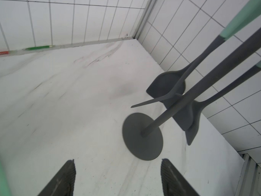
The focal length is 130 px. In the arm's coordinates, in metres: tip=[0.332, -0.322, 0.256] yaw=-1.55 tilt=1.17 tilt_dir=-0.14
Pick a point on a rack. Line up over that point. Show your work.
Rack: at (144, 147)
Going straight down, the gripper lands at: (77, 187)
Offset right in the image ~ 0.175 m
Offset up in the image ~ 0.093 m
Image right, in the arm's axes = (cos(yaw), sin(yaw)) = (cos(-1.55), sin(-1.55)) = (0.021, -1.000)
Image up, in the arm's axes = (-sin(yaw), cos(yaw)) = (1.000, 0.021)
Move = offset right * image right + offset up * image up = 0.175 * (0.021, -1.000) + 0.093 * (1.000, 0.021) = (0.097, -0.173) m
New position = tip + move = (0.332, -0.322) + (0.097, -0.173) = (0.429, -0.495) m
Distance to move = sqrt(0.097**2 + (-0.173)**2) = 0.198 m
Lined up before the move (within 0.02 m)? 0.198 >= 0.02, so no
